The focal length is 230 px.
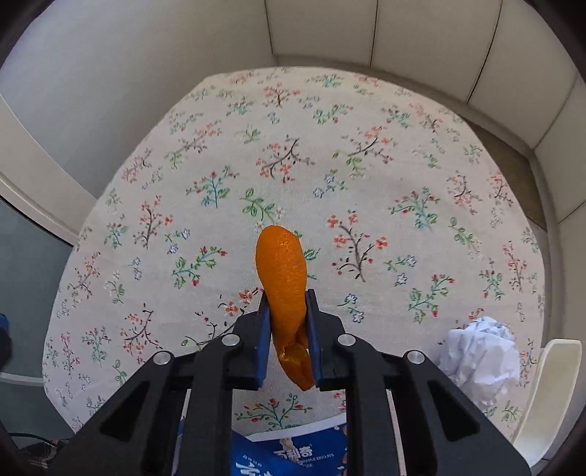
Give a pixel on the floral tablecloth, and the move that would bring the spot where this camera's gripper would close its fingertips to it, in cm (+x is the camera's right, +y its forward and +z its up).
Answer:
(330, 165), offset (3.9, 7.9, 11.1)

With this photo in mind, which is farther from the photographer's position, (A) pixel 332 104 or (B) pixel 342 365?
(A) pixel 332 104

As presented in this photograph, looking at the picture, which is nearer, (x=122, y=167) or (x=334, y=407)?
(x=334, y=407)

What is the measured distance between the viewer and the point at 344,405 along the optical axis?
0.133 meters

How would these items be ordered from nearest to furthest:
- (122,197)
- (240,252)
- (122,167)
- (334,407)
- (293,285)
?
1. (293,285)
2. (334,407)
3. (240,252)
4. (122,197)
5. (122,167)

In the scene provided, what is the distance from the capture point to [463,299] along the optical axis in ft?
0.498

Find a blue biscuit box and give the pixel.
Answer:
(289, 458)

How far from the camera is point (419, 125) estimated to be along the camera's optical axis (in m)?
0.223

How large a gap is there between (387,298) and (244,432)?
0.159 metres

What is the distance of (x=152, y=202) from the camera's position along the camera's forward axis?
21.6 centimetres

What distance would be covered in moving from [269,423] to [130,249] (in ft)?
0.692

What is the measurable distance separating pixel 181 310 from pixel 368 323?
152 millimetres

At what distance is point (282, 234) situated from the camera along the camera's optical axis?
0.373 feet

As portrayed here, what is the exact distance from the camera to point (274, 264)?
107 millimetres

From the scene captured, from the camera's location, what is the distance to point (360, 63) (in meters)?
0.620

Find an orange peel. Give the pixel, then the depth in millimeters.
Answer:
(282, 271), 105 millimeters

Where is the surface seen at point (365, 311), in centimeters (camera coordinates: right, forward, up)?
(5.9, 16.0, -5.3)

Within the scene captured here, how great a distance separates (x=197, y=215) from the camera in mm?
204

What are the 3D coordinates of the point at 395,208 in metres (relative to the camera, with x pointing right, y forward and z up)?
(0.098, 0.189, 0.031)

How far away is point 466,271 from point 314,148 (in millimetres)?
193

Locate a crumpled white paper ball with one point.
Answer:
(480, 352)
